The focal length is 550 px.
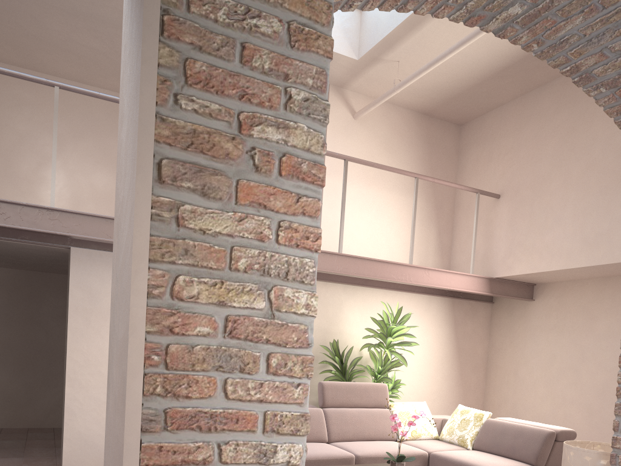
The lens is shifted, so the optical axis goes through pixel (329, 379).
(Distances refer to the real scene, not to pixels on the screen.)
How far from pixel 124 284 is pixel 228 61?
1.82 ft

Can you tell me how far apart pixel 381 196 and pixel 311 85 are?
557 centimetres

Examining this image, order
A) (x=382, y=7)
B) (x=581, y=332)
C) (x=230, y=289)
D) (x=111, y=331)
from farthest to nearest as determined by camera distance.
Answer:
(x=581, y=332)
(x=382, y=7)
(x=111, y=331)
(x=230, y=289)

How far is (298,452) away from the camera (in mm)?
1393

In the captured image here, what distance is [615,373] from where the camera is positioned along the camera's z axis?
229 inches

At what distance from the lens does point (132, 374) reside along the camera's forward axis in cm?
119

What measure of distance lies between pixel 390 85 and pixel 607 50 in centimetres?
459

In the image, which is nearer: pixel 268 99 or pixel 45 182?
pixel 268 99

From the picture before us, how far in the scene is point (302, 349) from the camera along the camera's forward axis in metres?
1.39

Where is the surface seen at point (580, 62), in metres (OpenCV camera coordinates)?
(0.99, -1.25, 2.16)

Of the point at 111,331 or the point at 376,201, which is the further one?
the point at 376,201

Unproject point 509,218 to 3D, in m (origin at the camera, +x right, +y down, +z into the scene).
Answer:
(2.07, -1.86, 6.32)

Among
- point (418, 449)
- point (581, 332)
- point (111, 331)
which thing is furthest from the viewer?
point (581, 332)

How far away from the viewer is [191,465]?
4.18ft

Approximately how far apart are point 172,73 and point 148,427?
0.77 m

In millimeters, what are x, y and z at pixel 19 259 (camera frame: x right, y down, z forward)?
(-3360, -1308, 5969)

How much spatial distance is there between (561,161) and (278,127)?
5336 mm

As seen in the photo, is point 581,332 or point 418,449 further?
point 581,332

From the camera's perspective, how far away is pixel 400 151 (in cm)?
673

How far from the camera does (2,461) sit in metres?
5.24

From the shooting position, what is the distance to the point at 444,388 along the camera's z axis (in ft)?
23.6

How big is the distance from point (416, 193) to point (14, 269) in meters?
5.05

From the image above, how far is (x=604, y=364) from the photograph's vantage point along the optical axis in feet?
19.5
